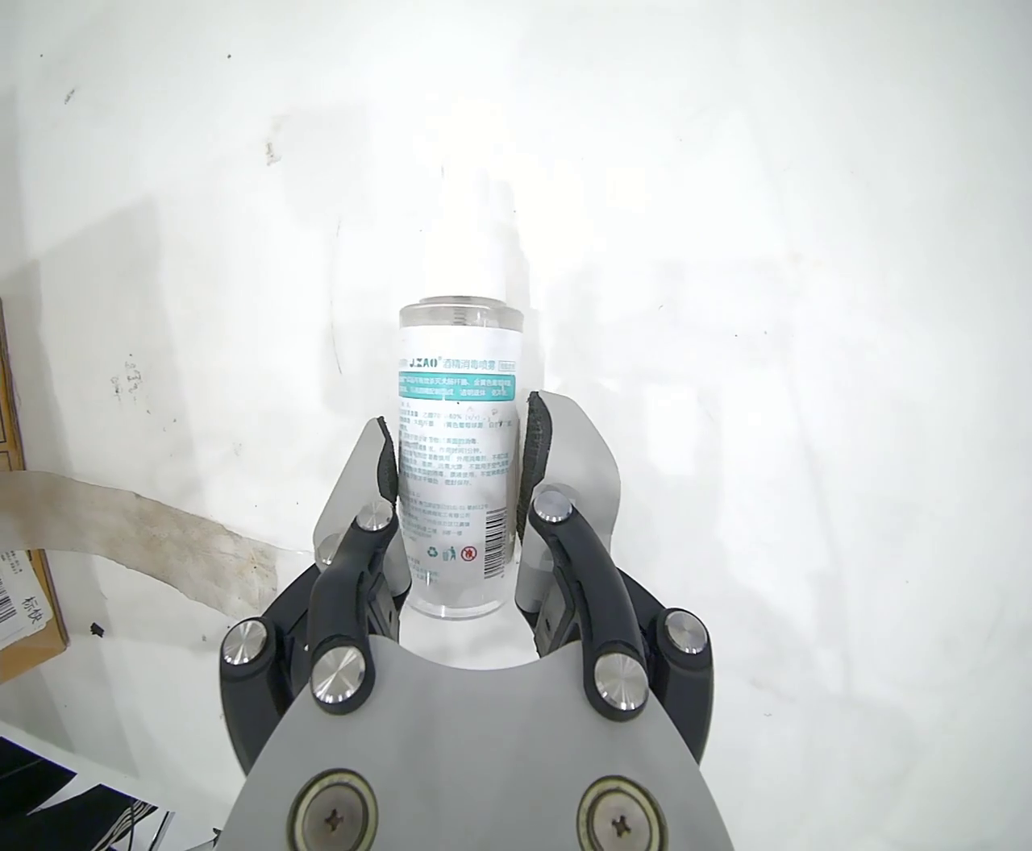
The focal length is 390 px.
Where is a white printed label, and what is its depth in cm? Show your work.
Pixel: (456, 376)
Endpoints: (453, 582), (460, 327)
Size in pixels = sqrt((460 - 453)^2 + (582 - 327)^2) = 255 px
Physical size: about 6.5 cm
Distance from the camera = focal length * physical size / size in pixels = 390 * 6.5 / 255 = 9.9 cm
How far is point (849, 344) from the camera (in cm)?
11.9
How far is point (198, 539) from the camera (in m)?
0.190
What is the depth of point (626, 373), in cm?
13.7
